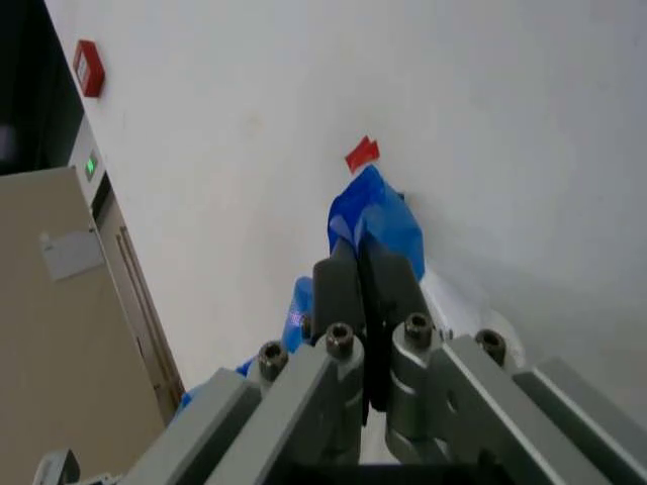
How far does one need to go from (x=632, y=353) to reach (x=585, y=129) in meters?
0.210

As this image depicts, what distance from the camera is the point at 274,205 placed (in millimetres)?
677

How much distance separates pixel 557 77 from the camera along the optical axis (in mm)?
391

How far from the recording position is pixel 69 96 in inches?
146.77

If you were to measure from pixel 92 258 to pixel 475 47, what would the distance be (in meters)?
2.357

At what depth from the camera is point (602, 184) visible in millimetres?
383

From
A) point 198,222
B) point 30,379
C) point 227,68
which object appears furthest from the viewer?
point 30,379

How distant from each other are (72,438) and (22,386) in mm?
315

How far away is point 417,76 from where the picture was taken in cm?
48.2

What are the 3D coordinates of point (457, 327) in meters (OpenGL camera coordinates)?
(0.180, -0.081, -0.423)

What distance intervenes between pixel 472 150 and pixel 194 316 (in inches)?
29.66

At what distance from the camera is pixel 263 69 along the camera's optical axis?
63.9 centimetres

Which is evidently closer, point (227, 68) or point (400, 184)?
point (400, 184)

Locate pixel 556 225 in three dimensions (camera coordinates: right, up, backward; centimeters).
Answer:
(30.5, 1.8, -41.4)

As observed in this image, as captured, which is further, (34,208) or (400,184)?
(34,208)

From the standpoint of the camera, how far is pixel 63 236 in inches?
78.61

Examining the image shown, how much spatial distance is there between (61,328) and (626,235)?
2376 mm

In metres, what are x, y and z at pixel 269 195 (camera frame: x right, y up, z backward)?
(-0.101, 0.076, -0.680)

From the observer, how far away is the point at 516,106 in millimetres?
419

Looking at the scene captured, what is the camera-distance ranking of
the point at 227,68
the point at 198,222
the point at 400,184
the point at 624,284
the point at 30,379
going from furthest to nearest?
the point at 30,379 → the point at 198,222 → the point at 227,68 → the point at 400,184 → the point at 624,284

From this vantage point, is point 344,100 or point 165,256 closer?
point 344,100

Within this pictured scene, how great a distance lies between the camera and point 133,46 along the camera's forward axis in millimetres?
869

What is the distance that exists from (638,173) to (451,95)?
0.221m
